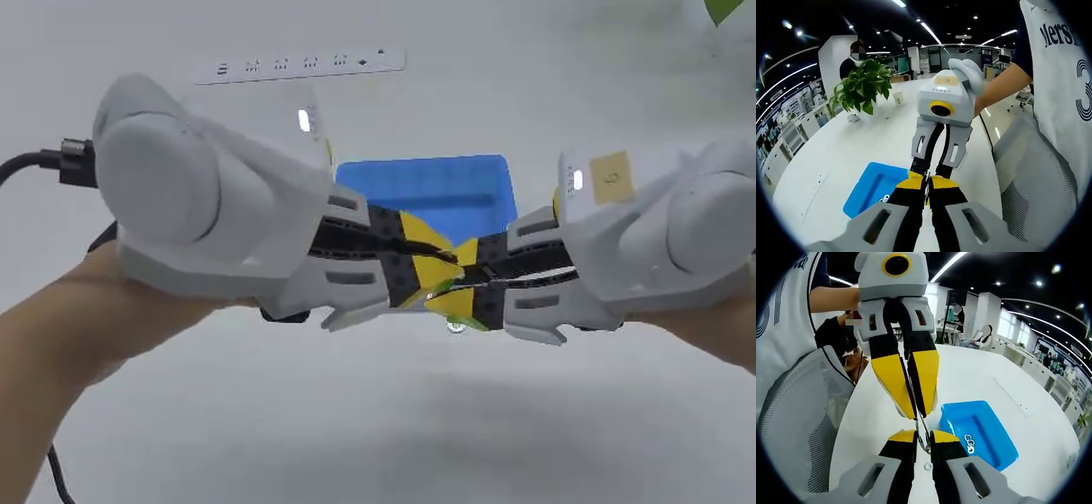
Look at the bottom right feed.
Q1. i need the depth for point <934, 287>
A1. Maybe 10.8 feet.

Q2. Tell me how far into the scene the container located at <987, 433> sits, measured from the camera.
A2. 0.7 feet, roughly.

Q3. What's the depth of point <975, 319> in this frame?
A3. I'd estimate 12.3 feet.

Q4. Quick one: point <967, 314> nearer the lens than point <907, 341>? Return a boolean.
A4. false

